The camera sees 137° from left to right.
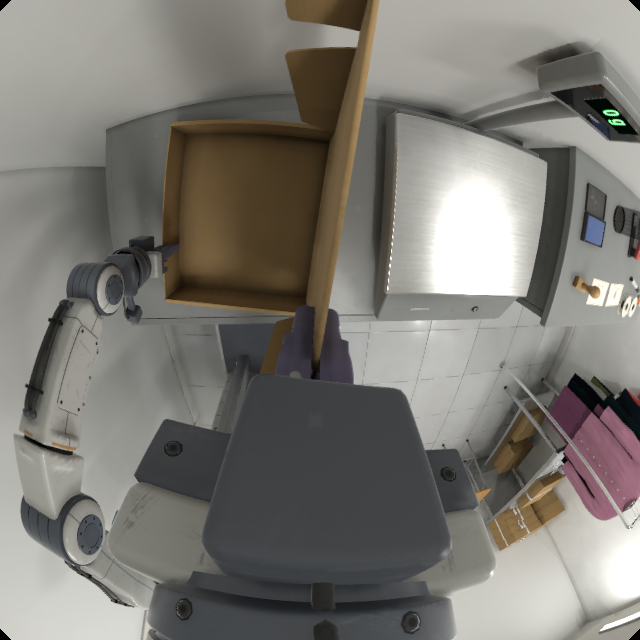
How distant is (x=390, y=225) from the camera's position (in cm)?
43.0

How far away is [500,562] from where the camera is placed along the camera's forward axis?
131.4cm

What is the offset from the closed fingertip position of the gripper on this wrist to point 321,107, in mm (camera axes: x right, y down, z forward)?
(4, -249, 77)

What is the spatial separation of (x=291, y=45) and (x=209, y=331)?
1.476 m

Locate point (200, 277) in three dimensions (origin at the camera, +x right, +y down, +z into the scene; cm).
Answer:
(-26.0, -9.3, 54.0)

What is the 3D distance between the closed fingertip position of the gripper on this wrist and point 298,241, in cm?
39.0

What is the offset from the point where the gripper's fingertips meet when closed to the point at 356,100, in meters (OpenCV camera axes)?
(0.015, -0.073, -0.100)

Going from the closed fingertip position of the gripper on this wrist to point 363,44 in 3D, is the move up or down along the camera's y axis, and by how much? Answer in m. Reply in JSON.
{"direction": "up", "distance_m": 0.104}

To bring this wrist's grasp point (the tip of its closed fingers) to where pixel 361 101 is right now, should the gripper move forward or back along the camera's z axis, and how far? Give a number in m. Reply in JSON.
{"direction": "back", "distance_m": 0.101}

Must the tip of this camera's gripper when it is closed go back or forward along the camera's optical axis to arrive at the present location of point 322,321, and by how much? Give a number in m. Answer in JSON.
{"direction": "back", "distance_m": 0.065}

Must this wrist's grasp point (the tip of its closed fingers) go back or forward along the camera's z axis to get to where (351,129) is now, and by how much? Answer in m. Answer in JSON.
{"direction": "back", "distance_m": 0.095}

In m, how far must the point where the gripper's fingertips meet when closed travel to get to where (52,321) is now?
0.286

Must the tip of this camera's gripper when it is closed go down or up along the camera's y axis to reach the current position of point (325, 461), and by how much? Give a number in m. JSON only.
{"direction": "down", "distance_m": 0.020}

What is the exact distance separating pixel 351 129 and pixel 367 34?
0.139 ft

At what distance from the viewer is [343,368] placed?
0.109 meters

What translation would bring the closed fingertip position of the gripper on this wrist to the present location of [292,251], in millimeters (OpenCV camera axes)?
(-53, -139, 363)

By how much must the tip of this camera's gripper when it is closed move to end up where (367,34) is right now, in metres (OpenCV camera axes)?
(0.019, -0.100, -0.114)

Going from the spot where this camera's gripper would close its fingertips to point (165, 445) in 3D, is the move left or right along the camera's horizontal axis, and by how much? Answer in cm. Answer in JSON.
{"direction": "left", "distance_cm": 3.4}

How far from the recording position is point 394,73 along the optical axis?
0.279m
